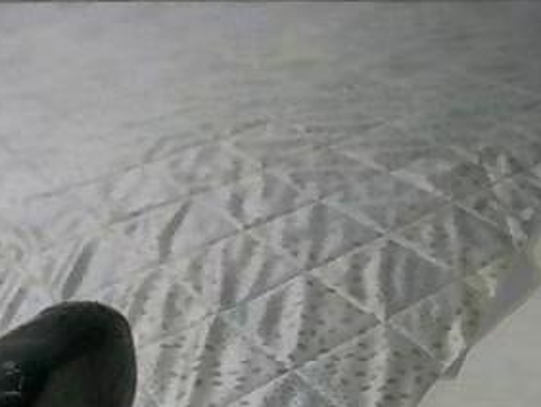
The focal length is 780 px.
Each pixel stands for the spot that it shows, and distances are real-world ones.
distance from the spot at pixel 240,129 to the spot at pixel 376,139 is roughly 16.3 cm
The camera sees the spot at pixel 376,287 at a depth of 67.3 cm.
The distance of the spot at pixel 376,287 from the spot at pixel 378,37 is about 61.0 cm.
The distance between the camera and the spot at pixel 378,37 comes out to 118.9 cm.
